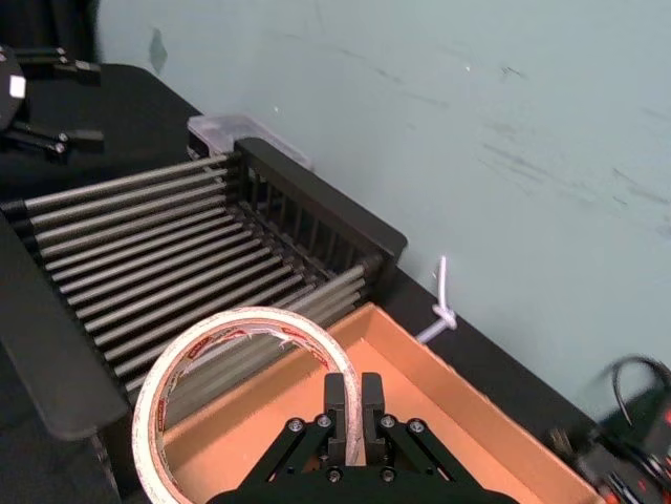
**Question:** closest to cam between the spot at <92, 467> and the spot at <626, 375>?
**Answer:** the spot at <92, 467>

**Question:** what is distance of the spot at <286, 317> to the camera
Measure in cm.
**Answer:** 18.7 cm

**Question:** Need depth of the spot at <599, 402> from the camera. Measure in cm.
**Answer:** 34.6 cm

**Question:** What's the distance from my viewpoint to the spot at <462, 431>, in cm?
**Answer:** 31.4 cm

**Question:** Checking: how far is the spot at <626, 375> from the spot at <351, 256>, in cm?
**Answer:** 23.9 cm

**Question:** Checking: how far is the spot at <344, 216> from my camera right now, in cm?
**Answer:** 35.3 cm

